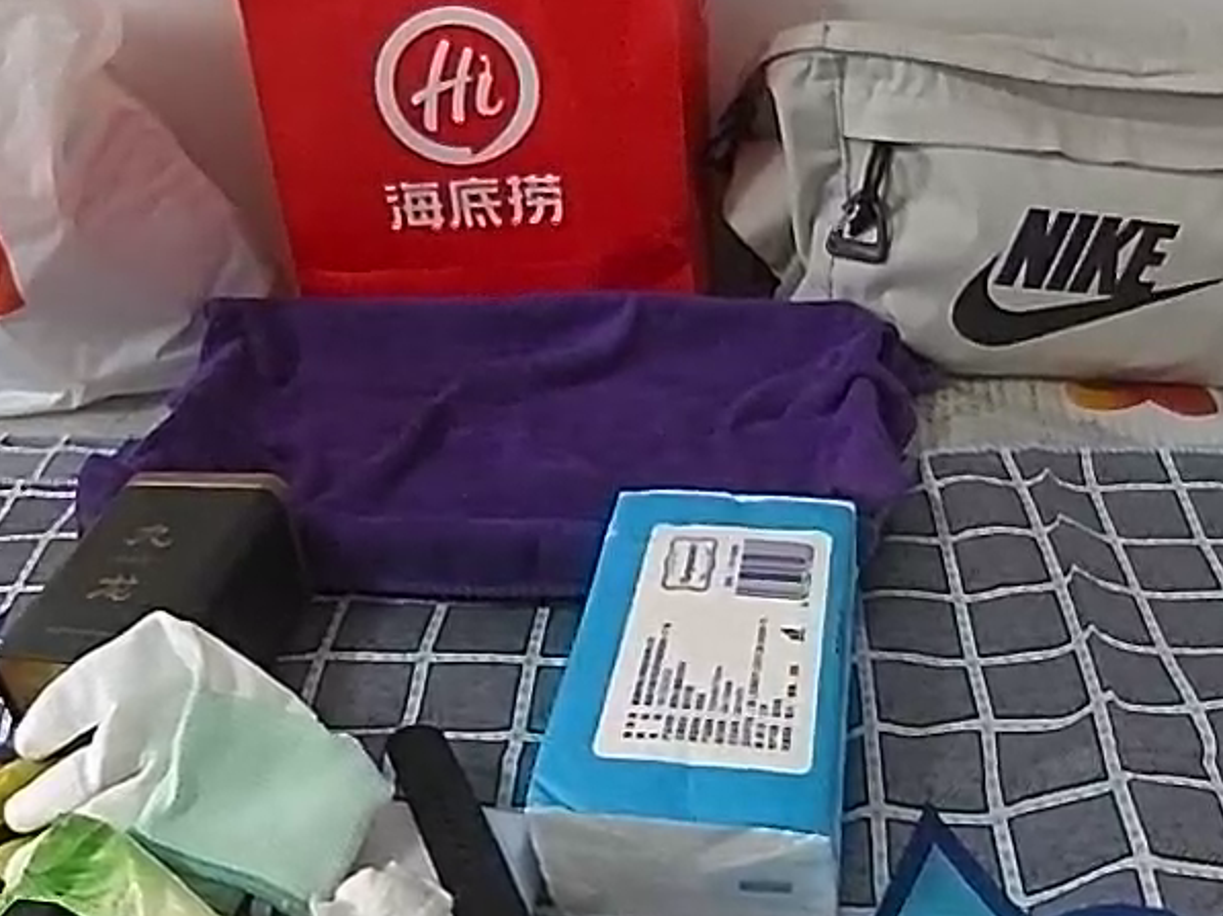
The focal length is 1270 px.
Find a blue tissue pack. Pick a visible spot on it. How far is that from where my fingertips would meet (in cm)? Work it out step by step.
Where the fingertips would meet: pixel (653, 901), depth ≈ 12.9 cm
Blue tissue pack: pixel (691, 753), depth ≈ 36.3 cm
Ahead = object depth − fingertip depth = 36.3 − 12.9 = 23.4 cm
Right of the fingertips ≈ 1.3 cm
Down from the fingertips ≈ 2.1 cm
Straight-line distance = √(ahead² + right² + down²) = √(23.4² + 1.3² + 2.1²) = 23.5 cm
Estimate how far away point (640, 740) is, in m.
0.37
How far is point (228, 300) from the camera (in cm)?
64.2
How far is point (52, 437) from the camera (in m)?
0.65
